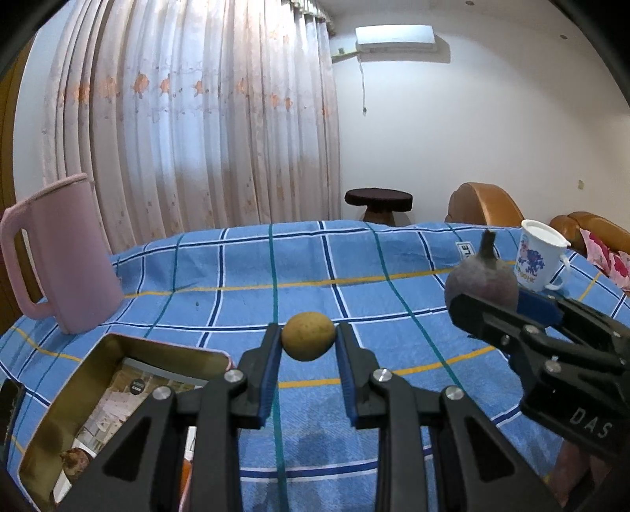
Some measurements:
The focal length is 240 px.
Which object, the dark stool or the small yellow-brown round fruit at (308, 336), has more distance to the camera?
dark stool
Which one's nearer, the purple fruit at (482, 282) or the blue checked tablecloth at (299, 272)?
purple fruit
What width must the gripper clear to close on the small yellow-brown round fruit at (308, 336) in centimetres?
2.6
